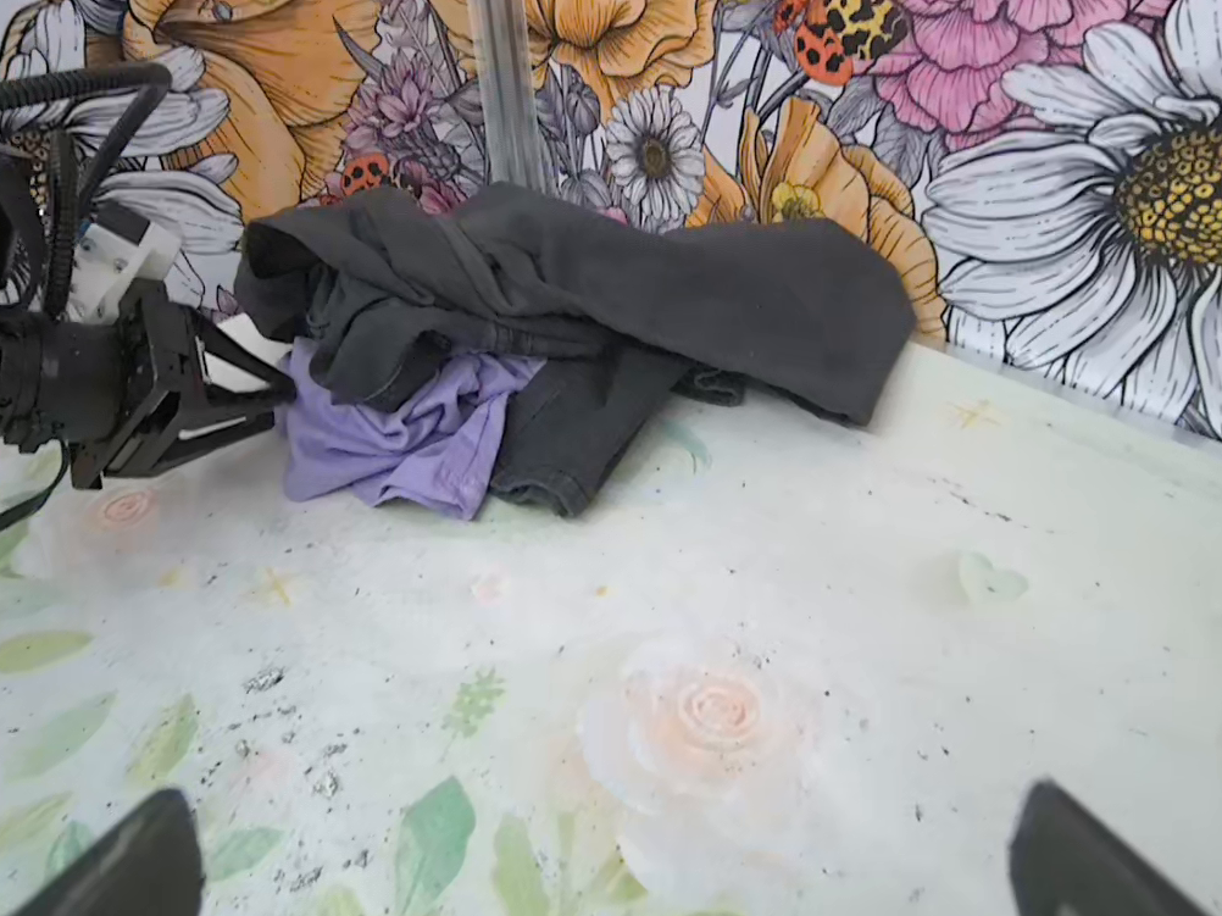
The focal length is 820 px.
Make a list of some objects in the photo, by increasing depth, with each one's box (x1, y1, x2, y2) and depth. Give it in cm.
- purple cloth: [278, 340, 543, 520], 48.1 cm
- dark gray cloth: [234, 184, 915, 513], 49.2 cm

